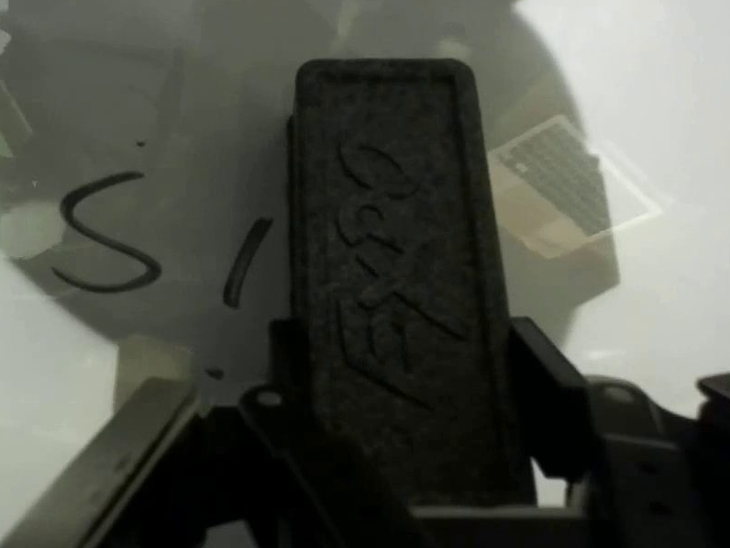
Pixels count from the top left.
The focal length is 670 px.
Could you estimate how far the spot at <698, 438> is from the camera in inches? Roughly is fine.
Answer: 5
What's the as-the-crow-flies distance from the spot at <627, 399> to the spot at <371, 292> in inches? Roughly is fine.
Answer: 2
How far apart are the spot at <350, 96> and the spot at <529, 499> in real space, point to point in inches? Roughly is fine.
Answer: 4
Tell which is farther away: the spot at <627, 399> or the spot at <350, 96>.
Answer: spot at <350, 96>
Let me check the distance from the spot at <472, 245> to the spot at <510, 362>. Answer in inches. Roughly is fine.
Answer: 1
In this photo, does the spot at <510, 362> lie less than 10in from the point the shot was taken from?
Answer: Yes.
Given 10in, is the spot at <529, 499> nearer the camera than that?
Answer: Yes.
